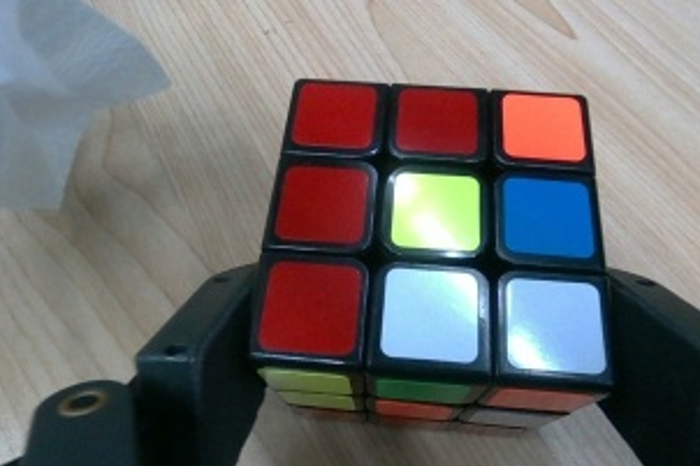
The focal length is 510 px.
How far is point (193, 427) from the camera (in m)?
0.067
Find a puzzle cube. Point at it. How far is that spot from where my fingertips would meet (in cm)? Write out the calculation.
Where the fingertips would meet: at (414, 307), depth ~ 11.2 cm
Puzzle cube: at (436, 219), depth ~ 7.8 cm
Forward = object depth - fingertip depth = 7.8 - 11.2 = -3.4 cm
Right of the fingertips ~ 0.1 cm
Down from the fingertips ~ -1.6 cm
Straight-line distance = sqrt(forward**2 + right**2 + down**2) = sqrt((-3.4)**2 + 0.1**2 + (-1.6)**2) = 3.8 cm
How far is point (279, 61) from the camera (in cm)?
17.4
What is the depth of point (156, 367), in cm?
6.5
